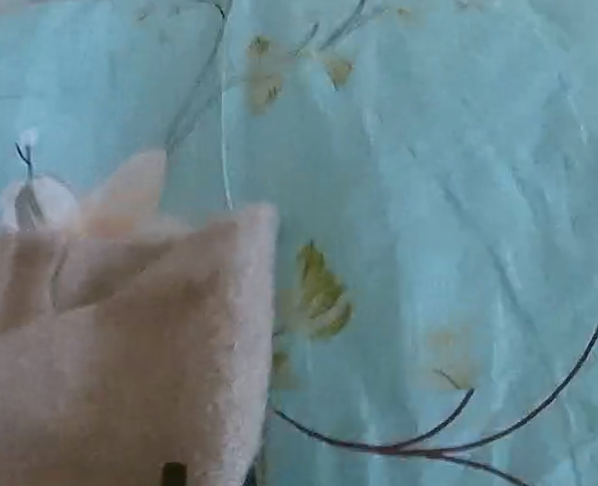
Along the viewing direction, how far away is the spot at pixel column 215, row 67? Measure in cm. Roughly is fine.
around 25 centimetres
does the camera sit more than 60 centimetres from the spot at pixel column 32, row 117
no
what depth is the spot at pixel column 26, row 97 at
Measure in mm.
around 263 millimetres
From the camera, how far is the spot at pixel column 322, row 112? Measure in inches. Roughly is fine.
around 9 inches
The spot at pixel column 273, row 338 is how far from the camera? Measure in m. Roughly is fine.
around 0.17 metres
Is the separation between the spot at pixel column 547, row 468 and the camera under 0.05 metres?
no
